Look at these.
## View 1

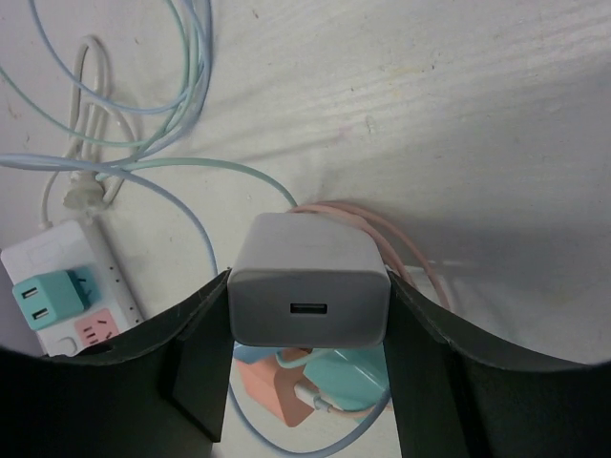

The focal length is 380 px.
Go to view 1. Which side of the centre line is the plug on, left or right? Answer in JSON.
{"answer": "left"}
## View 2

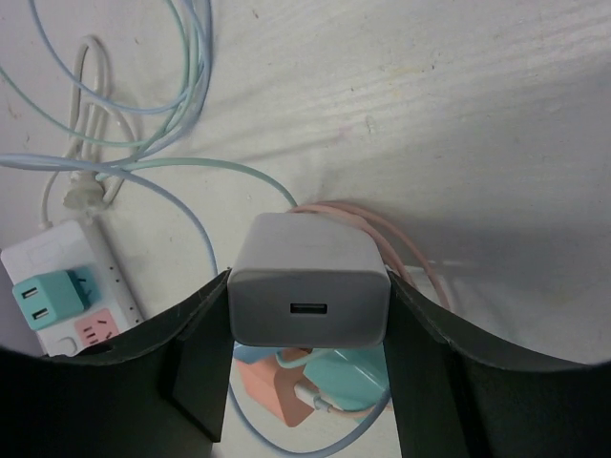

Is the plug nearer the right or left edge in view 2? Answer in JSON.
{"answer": "left"}
